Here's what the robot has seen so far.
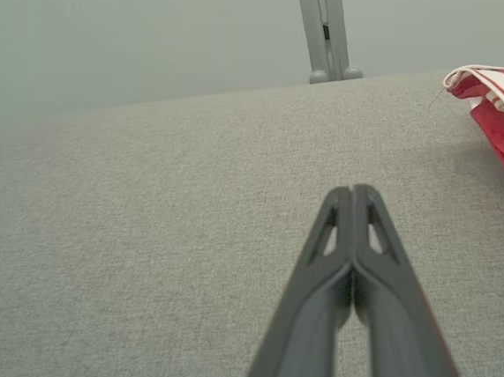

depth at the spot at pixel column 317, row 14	804 millimeters
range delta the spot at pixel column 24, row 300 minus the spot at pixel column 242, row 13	-516 millimeters
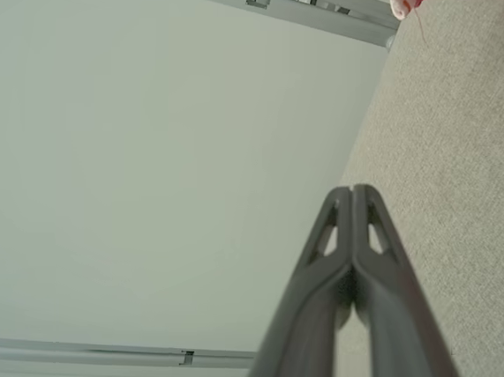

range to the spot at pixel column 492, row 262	213 millimeters
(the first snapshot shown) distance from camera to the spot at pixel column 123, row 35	900 millimeters
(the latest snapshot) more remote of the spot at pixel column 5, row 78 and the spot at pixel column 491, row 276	the spot at pixel column 5, row 78
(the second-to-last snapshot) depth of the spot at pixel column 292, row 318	72 millimeters
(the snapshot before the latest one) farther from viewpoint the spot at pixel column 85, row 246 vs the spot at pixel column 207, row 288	the spot at pixel column 85, row 246
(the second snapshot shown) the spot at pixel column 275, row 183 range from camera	969 millimeters
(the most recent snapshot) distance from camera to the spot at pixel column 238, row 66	814 millimeters
